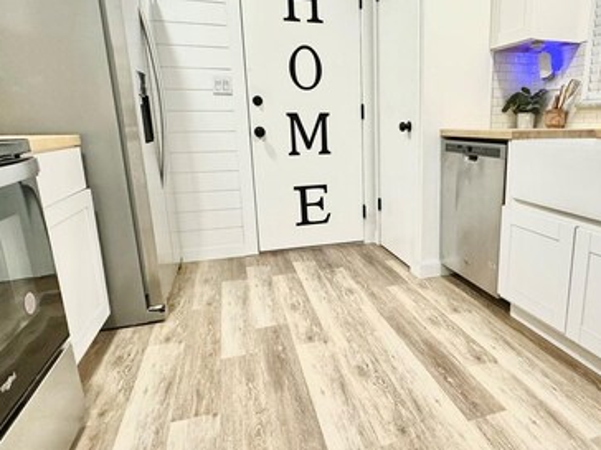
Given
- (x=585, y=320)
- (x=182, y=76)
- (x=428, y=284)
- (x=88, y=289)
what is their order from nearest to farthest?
(x=585, y=320)
(x=88, y=289)
(x=428, y=284)
(x=182, y=76)

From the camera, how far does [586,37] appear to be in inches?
77.6

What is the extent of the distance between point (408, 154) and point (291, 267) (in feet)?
3.66

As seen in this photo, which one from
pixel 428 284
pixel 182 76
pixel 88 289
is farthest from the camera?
pixel 182 76

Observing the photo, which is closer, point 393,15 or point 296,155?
point 393,15

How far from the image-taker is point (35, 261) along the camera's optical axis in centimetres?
133

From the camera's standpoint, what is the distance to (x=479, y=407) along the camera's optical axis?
1.37m

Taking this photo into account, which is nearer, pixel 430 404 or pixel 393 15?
pixel 430 404

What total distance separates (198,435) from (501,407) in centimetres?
101

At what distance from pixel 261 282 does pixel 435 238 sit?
1.13 m

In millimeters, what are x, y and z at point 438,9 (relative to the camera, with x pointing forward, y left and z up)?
(2238, -791, 1213)

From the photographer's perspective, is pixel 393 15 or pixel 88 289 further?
pixel 393 15

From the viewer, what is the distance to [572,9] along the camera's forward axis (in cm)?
194

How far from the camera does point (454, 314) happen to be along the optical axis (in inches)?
81.3

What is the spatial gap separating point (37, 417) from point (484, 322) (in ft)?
5.66

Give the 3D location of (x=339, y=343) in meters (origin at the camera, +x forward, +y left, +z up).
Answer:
(1.91, -0.20, -0.54)

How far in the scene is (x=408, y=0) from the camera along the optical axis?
8.00ft

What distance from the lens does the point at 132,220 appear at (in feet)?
7.10

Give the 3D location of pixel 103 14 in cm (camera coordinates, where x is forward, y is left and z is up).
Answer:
(196, 78, 88)

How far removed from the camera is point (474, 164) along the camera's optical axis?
6.84ft

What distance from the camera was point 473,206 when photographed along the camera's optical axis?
213 cm

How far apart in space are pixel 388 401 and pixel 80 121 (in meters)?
1.73

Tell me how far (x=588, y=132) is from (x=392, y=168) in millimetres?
1531
